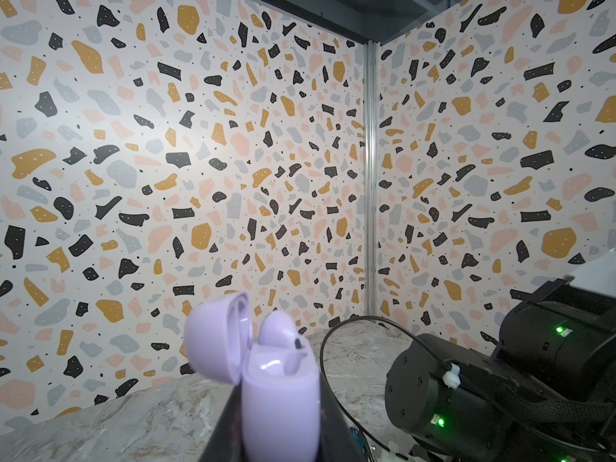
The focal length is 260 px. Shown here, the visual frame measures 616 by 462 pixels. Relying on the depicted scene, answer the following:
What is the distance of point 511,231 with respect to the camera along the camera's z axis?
28.52 inches

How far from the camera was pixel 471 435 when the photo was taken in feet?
0.600

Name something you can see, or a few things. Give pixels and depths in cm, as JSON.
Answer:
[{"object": "lid", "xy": [213, 339], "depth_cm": 7.1}]

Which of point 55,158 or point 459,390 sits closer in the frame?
point 459,390

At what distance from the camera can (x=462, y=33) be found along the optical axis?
797mm

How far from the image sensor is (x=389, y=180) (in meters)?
0.974

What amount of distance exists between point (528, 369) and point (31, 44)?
32.75 inches

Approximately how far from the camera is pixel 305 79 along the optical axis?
32.79 inches

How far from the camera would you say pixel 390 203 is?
971mm

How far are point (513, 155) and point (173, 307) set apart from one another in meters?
0.923

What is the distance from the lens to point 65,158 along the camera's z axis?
1.551 feet

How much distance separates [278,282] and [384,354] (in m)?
0.354

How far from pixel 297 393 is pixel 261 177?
723 mm

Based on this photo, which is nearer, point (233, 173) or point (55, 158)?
point (55, 158)

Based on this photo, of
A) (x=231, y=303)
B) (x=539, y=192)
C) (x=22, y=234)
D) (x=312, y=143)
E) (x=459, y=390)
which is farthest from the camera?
(x=312, y=143)

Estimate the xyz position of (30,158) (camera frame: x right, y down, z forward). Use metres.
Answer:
(-0.528, -0.130, 0.440)

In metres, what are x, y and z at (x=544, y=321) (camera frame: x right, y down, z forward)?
(0.180, 0.065, 0.219)

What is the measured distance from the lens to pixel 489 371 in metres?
0.194
